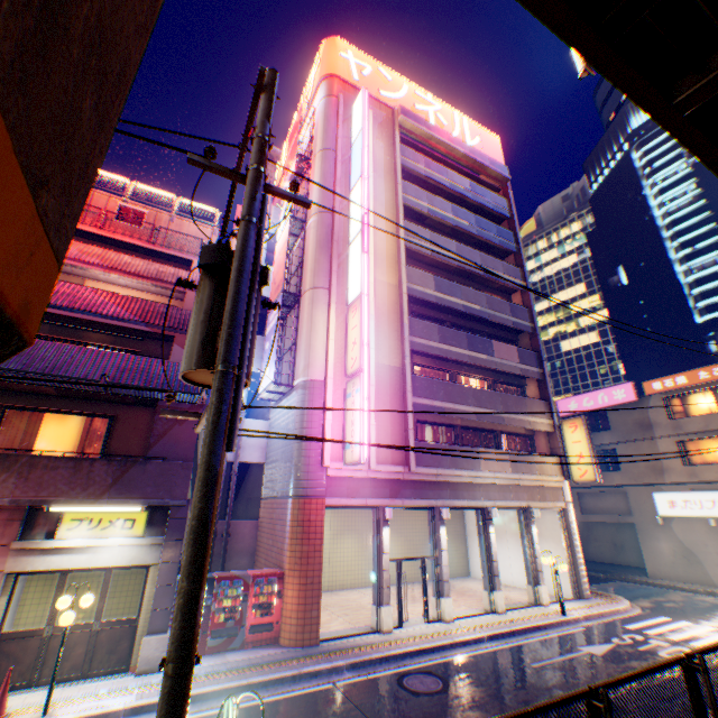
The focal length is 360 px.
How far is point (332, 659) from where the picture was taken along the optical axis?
1064 centimetres

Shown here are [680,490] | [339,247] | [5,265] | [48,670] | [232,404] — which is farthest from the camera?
[680,490]

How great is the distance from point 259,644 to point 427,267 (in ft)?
65.2

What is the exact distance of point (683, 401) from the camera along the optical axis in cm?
2428

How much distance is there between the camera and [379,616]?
1316 cm

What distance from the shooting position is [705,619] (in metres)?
15.4

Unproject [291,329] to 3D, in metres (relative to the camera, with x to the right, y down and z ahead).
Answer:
(-3.39, -1.49, 17.95)

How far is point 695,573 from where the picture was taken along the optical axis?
71.6 feet

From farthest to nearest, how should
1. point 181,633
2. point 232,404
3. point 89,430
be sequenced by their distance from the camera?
point 89,430
point 232,404
point 181,633

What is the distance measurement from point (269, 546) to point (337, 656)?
16.3ft

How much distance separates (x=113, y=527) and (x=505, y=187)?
102ft

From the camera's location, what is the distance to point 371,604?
16.6m

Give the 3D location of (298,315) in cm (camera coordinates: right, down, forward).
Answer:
(-284, -205, 1702)

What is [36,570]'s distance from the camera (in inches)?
369

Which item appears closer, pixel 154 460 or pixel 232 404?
pixel 232 404

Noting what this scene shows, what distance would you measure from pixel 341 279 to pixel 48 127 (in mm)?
16456

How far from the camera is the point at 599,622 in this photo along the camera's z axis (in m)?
15.0

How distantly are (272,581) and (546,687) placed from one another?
857 centimetres

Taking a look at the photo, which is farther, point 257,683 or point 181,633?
point 257,683

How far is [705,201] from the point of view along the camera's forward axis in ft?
158

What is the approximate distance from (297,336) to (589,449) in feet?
52.7

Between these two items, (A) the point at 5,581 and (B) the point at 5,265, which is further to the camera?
(A) the point at 5,581

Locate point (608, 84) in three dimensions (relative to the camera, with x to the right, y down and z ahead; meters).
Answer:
(51.15, -56.21, 73.56)
